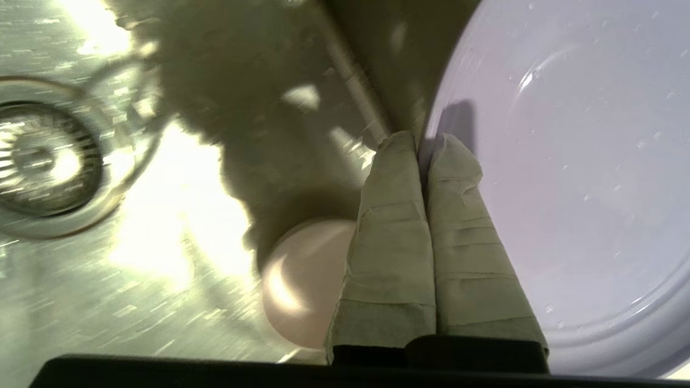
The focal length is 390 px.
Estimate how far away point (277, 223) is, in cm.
34.5
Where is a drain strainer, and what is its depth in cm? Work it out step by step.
Position in the image: (46, 156)
Endpoints: (46, 105), (46, 216)
Span in the image = 216 - 105 = 111 px
Actual span ≈ 8.3 cm
Depth = focal length * actual span / span in the image = 390 * 8.3 / 111 = 29.2 cm
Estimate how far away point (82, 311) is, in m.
0.312
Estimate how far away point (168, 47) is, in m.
0.293
